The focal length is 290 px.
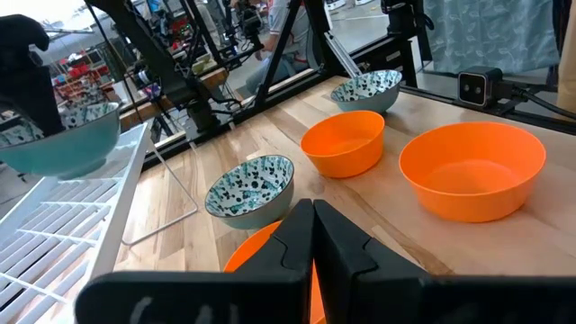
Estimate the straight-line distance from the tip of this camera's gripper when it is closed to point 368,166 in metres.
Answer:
0.29

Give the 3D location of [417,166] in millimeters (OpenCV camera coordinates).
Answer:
(145, 2, 331)

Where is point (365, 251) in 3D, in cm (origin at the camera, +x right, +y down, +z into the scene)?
(1.7, 2.0, 6.7)

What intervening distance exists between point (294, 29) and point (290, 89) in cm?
16.8

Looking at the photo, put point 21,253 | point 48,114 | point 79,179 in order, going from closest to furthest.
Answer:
point 21,253 < point 79,179 < point 48,114

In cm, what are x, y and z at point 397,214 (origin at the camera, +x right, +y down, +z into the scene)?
(11.5, 5.4, 31.1)

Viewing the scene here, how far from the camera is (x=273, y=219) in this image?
0.33 metres

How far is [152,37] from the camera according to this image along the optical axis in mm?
588

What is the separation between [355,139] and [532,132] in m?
0.22

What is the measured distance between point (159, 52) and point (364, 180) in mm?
498

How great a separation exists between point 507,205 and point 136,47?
2.159 ft

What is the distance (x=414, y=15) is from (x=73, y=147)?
832mm

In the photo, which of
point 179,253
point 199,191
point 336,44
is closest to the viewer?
point 179,253

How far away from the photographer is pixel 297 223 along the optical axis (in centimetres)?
8.2

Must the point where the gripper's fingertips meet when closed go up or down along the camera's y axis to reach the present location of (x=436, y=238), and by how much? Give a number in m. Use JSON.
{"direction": "down", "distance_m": 0.050}

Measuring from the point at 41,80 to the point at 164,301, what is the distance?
0.39 meters

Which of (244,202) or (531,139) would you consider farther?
(244,202)

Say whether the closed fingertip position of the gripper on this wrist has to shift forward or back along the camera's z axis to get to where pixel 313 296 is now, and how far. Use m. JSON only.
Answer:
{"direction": "forward", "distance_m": 0.154}

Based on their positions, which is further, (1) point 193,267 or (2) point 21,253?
(1) point 193,267

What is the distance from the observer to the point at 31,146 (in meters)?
0.24

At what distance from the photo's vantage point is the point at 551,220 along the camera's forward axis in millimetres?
244

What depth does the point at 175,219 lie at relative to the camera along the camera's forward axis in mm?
470

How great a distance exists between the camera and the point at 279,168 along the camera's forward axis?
0.40m

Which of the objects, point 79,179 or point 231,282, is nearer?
point 231,282

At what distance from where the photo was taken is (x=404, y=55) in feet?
2.69

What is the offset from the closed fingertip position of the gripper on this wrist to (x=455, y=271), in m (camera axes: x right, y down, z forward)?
(0.126, 0.069, 0.129)

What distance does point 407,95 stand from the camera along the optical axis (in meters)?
0.53
